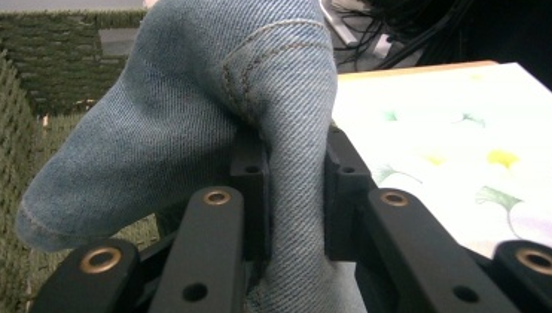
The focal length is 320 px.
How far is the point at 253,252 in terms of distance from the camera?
84 millimetres

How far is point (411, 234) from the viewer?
64 mm

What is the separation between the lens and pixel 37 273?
25.1 cm

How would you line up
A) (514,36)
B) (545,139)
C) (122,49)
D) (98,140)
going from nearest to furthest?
1. (98,140)
2. (122,49)
3. (545,139)
4. (514,36)

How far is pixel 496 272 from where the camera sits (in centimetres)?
6.2

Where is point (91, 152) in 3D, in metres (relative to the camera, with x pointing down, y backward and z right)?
(-0.001, -0.107, -0.062)

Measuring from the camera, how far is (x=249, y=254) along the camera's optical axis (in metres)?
0.085

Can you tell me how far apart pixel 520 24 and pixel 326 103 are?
1.608 m

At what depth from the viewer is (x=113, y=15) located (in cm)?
29.9

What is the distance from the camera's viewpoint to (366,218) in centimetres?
7.5

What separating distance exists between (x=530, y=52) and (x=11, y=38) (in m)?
1.624

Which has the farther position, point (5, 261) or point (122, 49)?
point (122, 49)

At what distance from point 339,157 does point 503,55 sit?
1.638 metres

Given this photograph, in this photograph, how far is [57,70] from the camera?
320 millimetres

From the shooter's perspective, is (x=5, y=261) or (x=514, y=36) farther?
(x=514, y=36)

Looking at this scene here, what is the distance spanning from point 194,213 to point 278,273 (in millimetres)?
30

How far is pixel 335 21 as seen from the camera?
1954mm

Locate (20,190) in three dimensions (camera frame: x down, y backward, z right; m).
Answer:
(0.029, -0.268, -0.220)

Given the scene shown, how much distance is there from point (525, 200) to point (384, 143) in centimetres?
18.9

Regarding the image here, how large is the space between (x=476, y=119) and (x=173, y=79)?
52.0 centimetres

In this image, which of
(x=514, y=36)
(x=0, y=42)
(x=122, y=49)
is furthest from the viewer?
(x=514, y=36)

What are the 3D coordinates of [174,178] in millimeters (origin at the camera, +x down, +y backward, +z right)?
(7, -110, -35)

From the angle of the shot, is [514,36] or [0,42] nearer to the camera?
[0,42]
